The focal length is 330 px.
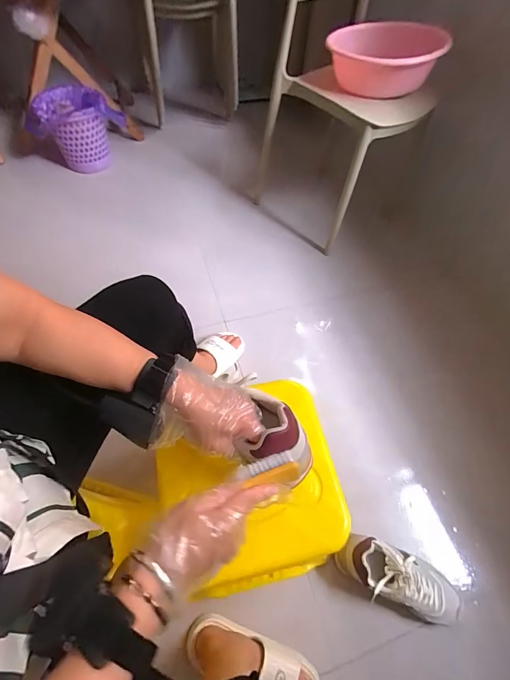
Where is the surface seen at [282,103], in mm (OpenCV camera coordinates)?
(83, -716, 1005)

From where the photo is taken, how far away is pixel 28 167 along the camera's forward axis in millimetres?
1339

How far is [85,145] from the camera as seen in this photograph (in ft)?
3.903

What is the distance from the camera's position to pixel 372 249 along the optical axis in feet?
4.854

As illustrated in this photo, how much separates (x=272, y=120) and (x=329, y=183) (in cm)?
27.7

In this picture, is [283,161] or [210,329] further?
[283,161]

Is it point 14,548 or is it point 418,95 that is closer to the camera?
point 14,548

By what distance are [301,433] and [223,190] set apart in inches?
46.72

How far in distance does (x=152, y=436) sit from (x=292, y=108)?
1054mm

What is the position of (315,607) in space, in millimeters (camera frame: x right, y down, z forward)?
(116, 516, 640)

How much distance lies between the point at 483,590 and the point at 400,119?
111.3 centimetres

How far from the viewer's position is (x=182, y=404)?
0.344 meters

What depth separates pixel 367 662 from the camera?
1.990 feet

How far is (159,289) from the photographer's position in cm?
53.4

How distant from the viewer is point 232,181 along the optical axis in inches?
51.99

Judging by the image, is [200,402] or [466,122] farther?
[466,122]

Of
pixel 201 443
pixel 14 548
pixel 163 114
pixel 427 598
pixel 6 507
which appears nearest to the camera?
pixel 6 507

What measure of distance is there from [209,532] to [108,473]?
458mm

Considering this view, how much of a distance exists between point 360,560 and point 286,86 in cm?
116.4

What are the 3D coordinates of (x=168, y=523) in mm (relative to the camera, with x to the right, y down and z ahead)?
(-78, 164, 298)

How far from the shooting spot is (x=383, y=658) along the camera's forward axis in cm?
61.3

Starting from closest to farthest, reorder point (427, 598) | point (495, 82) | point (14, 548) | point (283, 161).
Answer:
1. point (14, 548)
2. point (427, 598)
3. point (495, 82)
4. point (283, 161)

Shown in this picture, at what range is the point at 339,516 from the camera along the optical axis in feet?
1.544
